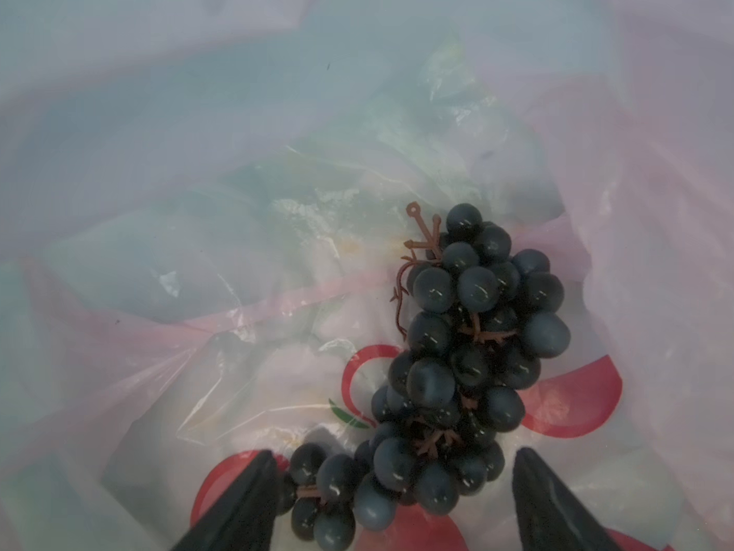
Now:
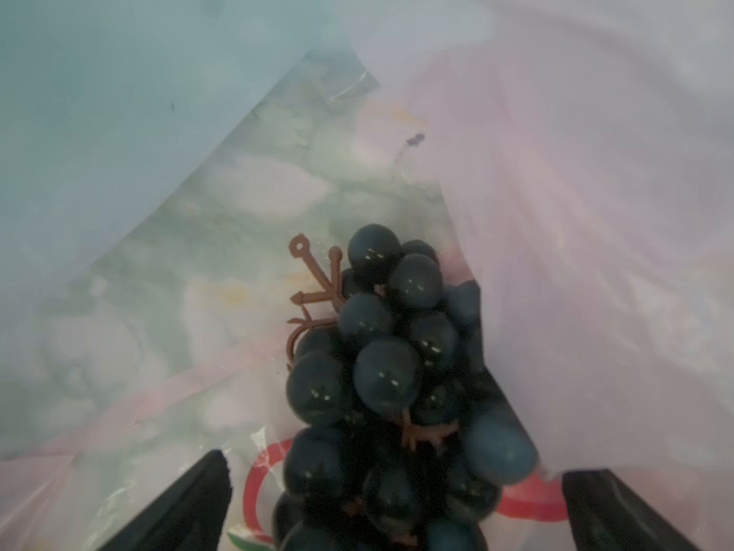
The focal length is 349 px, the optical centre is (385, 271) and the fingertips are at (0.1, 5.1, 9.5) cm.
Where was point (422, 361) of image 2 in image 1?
[499, 287]
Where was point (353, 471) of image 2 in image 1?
[447, 343]
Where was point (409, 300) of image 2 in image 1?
[490, 252]
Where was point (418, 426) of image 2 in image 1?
[486, 331]
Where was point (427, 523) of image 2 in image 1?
[488, 387]
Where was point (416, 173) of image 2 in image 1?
[488, 177]
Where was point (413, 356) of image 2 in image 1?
[496, 281]
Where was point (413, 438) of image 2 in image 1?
[482, 338]
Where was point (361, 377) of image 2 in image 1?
[463, 286]
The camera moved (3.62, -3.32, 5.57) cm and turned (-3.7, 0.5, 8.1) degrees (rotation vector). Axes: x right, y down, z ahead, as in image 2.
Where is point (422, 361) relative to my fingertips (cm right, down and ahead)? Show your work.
Match in image 1: (499, 287)
Lens distortion: small
With the camera's turn undone = (499, 287) rotated by (3.7, -0.5, -8.1) degrees = (495, 249)
Parallax in y = 249 − 361 = -112 px
Pixels from centre = 249 − 271 = -22 px
Depth = (focal length × move down − pixels from centre × move ahead) ÷ parallax = (349 × (-3.32) − (-22) × 5.57) ÷ (-112) = (-1158.68 − (-122.54)) ÷ (-112) = -1036.14 ÷ (-112) = 9.3 cm
Right of the camera ≈ 1.0 cm
Down from the camera ≈ 2.2 cm
Offset = (right, down, depth) − fingertips = (1.0, 2.2, 9.3) − (0.1, 5.1, 9.5) = (0.9, -2.9, -0.2) cm
Would closing now pinch that exact spot? no
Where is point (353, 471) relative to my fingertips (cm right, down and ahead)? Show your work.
Match in image 1: (447, 343)
Lens distortion: small
With the camera's turn undone = (447, 343) rotated by (3.7, -0.5, -8.1) degrees = (451, 311)
Parallax in y = 311 − 471 = -160 px
Pixels from centre = 311 − 271 = 40 px
Depth = (focal length × move down − pixels from centre × move ahead) ÷ parallax = (349 × (-3.32) − 40 × 5.57) ÷ (-160) = (-1158.68 − 222.8) ÷ (-160) = -1381.48 ÷ (-160) = 8.6 cm
Right of the camera ≈ -0.8 cm
Down from the camera ≈ 4.6 cm
Offset = (right, down, depth) − fingertips = (-0.8, 4.6, 8.6) − (0.1, 5.1, 9.5) = (-0.9, -0.5, -0.9) cm
Would closing now pinch that exact spot? yes
